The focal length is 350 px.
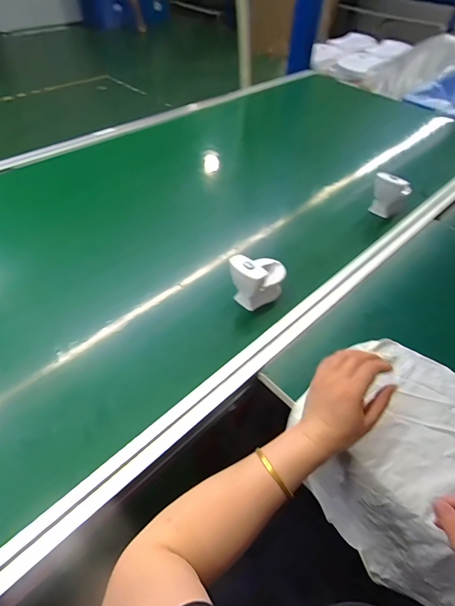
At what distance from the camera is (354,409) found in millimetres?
393

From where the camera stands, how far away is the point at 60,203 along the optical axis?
141.2cm

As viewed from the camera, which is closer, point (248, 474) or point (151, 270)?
point (248, 474)

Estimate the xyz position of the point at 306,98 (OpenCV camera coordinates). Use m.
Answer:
(0.289, -0.748, 1.267)

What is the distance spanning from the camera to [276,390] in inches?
20.48

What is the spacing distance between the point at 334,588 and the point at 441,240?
2.354 ft

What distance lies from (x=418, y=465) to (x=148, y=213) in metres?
1.298

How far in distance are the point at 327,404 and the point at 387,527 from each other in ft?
0.716

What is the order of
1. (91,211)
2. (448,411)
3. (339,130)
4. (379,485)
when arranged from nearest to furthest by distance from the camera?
(379,485) < (448,411) < (339,130) < (91,211)

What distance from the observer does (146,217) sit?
1.466m

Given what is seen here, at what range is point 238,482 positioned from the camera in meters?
0.381

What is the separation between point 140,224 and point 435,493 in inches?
53.58

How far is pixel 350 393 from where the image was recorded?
0.394 meters

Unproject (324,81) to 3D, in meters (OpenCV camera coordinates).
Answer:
(0.333, -0.766, 1.195)

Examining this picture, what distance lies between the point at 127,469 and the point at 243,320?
1.115ft

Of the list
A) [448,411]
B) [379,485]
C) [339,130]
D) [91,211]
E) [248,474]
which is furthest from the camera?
[91,211]

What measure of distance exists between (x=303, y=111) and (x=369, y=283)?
73.0 centimetres

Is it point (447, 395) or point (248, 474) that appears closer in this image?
point (248, 474)

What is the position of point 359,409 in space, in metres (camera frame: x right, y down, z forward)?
(0.151, 0.121, 0.394)

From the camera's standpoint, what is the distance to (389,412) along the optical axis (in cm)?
49.2

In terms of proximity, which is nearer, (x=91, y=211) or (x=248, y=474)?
(x=248, y=474)

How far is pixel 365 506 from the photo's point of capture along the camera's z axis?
1.568ft

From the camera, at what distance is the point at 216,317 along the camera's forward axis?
2.323 feet
